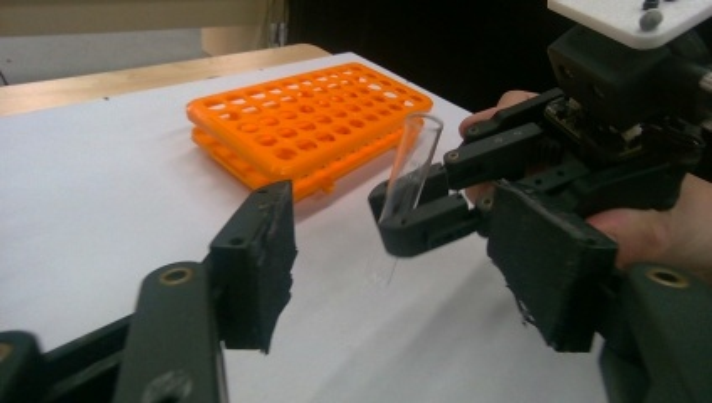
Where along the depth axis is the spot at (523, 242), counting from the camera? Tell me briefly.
In camera coordinates, the spot at (523, 242) has a depth of 91 millimeters.
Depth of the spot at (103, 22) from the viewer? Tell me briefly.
In camera coordinates, the spot at (103, 22) has a depth of 1317 millimeters.
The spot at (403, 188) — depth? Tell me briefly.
The spot at (403, 188) has a depth from the camera of 158 millimeters.
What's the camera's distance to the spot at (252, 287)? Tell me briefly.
The depth of the spot at (252, 287) is 70 millimeters.
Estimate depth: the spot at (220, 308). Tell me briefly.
The depth of the spot at (220, 308) is 70 millimeters.
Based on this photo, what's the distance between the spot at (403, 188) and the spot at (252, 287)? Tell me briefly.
The real-world distance between the spot at (403, 188) and the spot at (252, 287) is approximately 99 millimeters.
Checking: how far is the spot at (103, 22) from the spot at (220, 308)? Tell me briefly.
Between the spot at (103, 22) and the spot at (220, 308), the distance is 1675 millimeters.
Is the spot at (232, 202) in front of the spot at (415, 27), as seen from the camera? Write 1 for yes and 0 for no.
1
